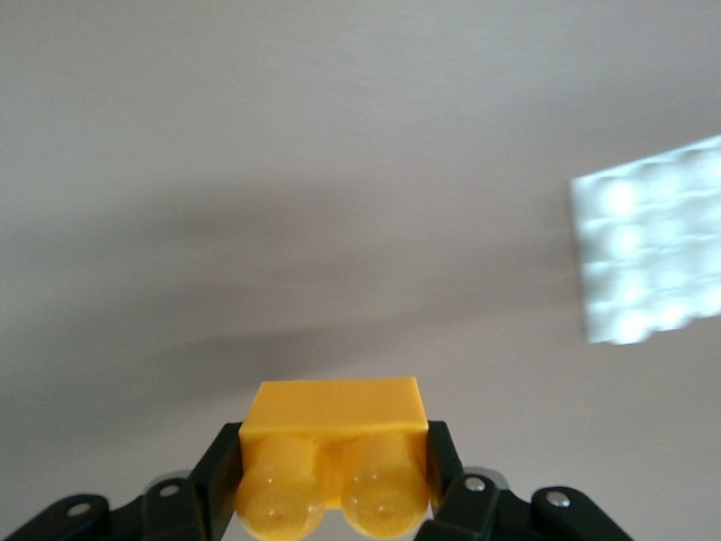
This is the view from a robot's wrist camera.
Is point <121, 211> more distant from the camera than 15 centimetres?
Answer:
Yep.
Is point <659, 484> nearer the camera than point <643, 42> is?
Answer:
Nope.
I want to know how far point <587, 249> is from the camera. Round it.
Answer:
Looks like 31 centimetres.
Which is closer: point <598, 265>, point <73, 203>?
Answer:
point <73, 203>
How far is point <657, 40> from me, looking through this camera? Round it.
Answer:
It's 27 centimetres away.
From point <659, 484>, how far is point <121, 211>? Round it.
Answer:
Somewhere around 49 centimetres.
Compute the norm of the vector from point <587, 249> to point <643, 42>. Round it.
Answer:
My estimate is 13 centimetres.
